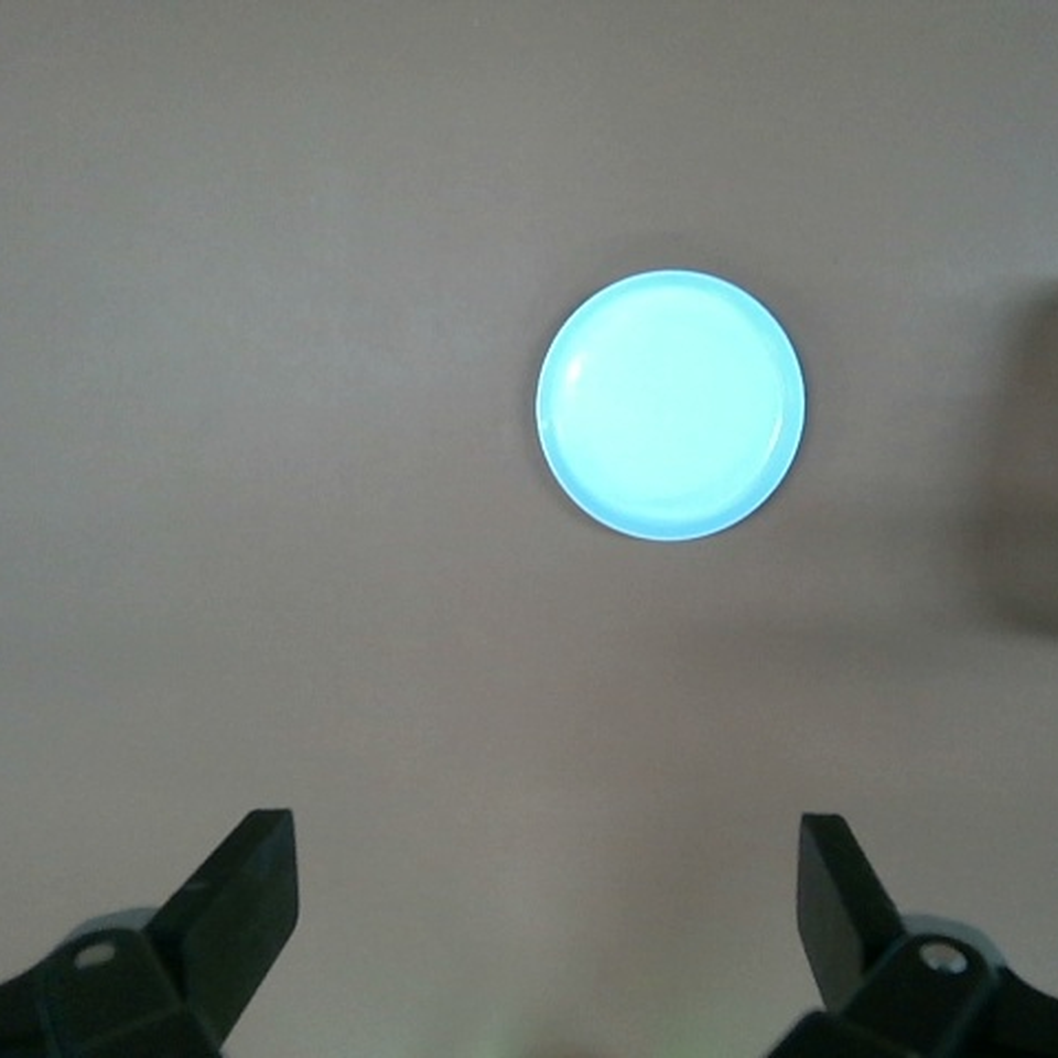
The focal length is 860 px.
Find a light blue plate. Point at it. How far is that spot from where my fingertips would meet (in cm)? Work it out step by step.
Where the fingertips would meet: at (546, 861), depth ≈ 16.4 cm
Light blue plate: at (668, 406), depth ≈ 60.5 cm
Forward = object depth - fingertip depth = 60.5 - 16.4 = 44.1 cm
Right of the fingertips ≈ 5.9 cm
Down from the fingertips ≈ -15.6 cm
Straight-line distance = sqrt(forward^2 + right^2 + down^2) = sqrt(44.1^2 + 5.9^2 + (-15.6)^2) = 47.1 cm
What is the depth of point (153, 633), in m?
0.649
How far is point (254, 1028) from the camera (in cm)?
69.8
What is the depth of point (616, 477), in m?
0.614
